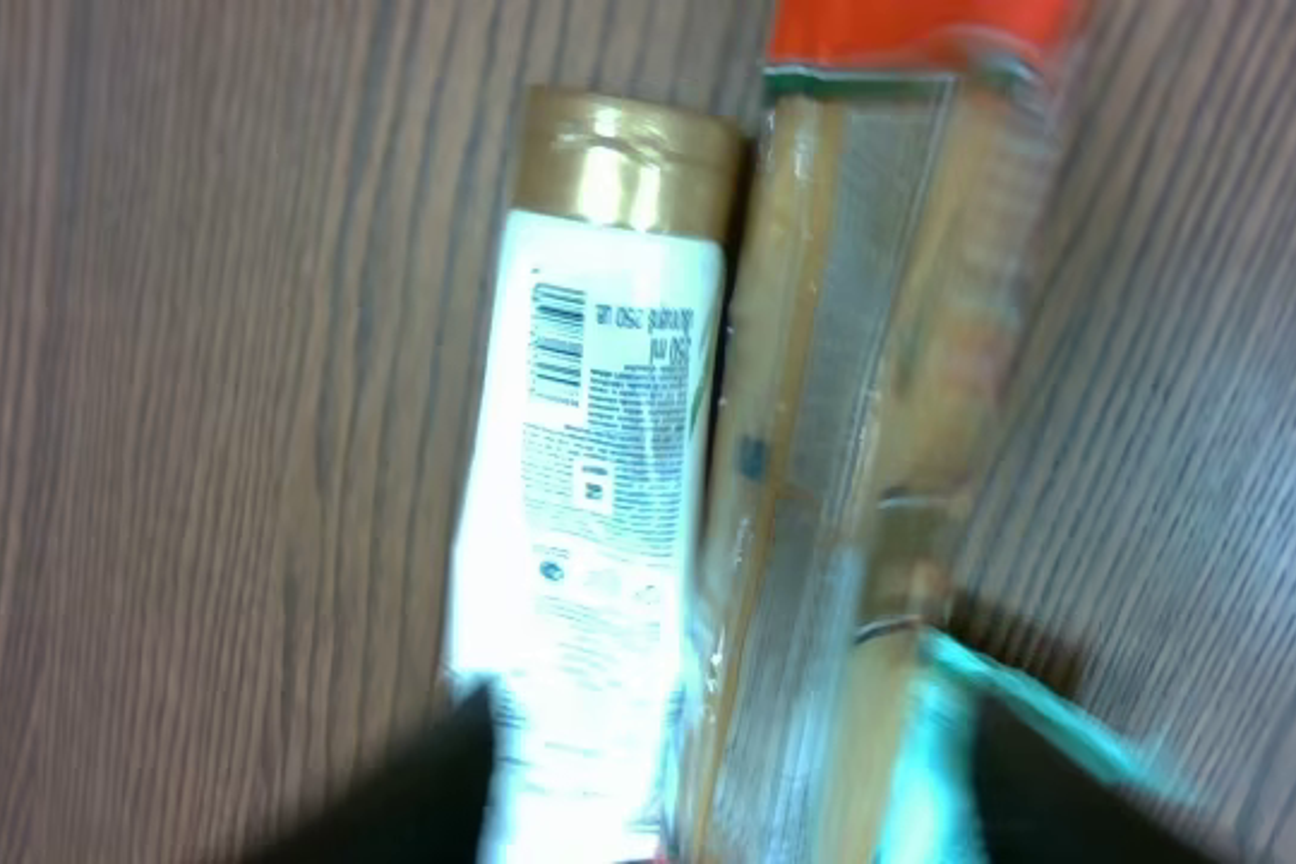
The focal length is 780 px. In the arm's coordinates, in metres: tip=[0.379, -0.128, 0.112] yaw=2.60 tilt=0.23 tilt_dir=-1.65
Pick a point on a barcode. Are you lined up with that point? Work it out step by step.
Barcode: pixel (558, 301)
Spot straight below the gripper: (778, 462)
Offset right in the image ≈ -0.044 m
Offset up in the image ≈ 0.045 m
Image right, in the arm's axes = (cos(yaw), sin(yaw)) = (cos(2.60), sin(2.60)) = (-0.857, 0.516)
Image up, in the arm's axes = (-sin(yaw), cos(yaw)) = (-0.516, -0.857)
Move = offset right × image right + offset up × image up = -0.044 × (-0.857, 0.516) + 0.045 × (-0.516, -0.857) = (0.014, -0.061) m
Goal = tip + move = (0.379, -0.128) + (0.014, -0.061) = (0.393, -0.189) m
Distance to move = √(0.014² + (-0.061)²) = 0.063 m
Lined up (within 0.02 m)? 0.063 ≥ 0.02, so no
